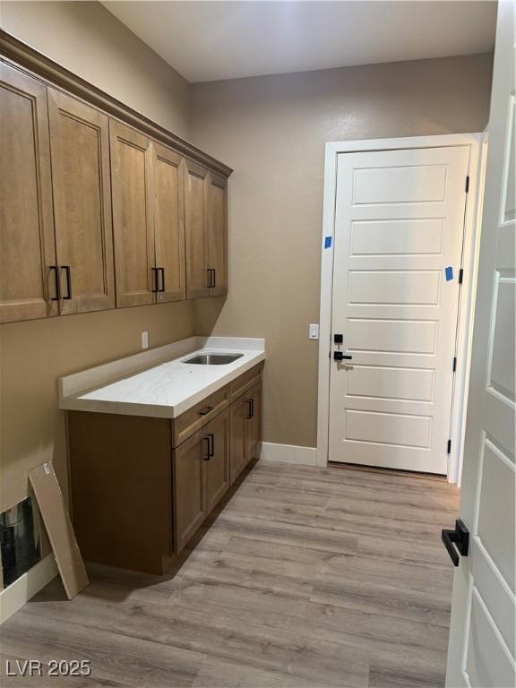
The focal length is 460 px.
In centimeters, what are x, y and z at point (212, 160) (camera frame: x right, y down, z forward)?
(-33, -132, 331)

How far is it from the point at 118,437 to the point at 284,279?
1908 millimetres

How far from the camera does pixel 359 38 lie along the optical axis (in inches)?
115

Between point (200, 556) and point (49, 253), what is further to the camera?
point (200, 556)

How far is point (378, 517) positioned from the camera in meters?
2.98

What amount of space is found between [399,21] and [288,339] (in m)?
2.20

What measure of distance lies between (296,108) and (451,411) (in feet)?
8.42

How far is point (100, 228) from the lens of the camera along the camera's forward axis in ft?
7.13

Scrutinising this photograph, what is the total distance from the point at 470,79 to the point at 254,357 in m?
2.44

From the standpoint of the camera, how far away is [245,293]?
3.78 metres

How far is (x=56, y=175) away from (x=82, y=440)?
4.24ft

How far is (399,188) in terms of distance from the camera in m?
3.33

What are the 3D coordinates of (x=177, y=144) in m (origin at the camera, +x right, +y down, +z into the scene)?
(-0.49, -1.22, 2.81)

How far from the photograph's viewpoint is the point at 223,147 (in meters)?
3.66

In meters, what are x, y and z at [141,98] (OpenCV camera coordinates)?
(-0.77, -1.62, 3.02)

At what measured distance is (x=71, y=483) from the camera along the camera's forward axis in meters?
2.43

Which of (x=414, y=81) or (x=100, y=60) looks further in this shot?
(x=414, y=81)

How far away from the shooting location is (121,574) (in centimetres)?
239

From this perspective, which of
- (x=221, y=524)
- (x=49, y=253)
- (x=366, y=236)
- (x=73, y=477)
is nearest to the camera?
(x=49, y=253)

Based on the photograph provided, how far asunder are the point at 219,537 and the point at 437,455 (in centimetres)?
184

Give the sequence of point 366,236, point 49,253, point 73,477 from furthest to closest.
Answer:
point 366,236 → point 73,477 → point 49,253

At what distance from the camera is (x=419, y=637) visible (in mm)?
1991

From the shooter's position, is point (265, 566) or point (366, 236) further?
point (366, 236)
